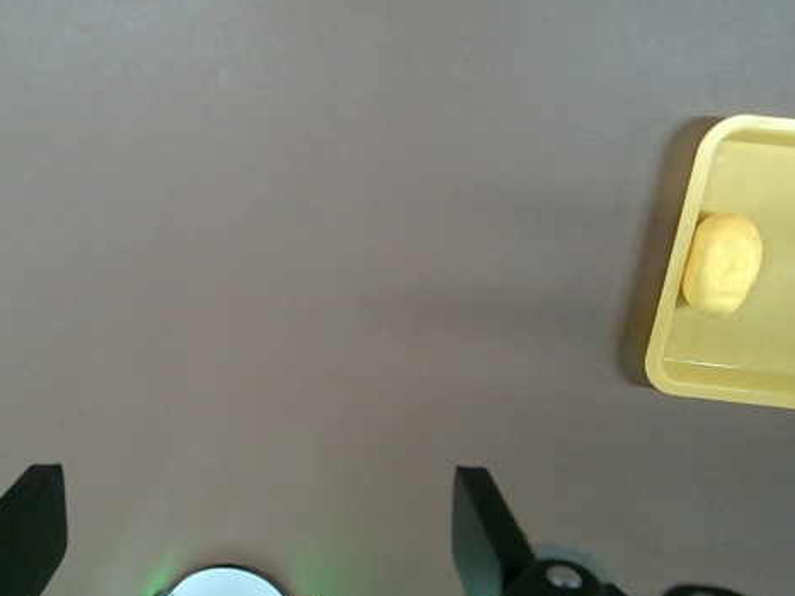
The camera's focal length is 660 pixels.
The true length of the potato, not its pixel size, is 92 mm.
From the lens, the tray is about 617 mm away.
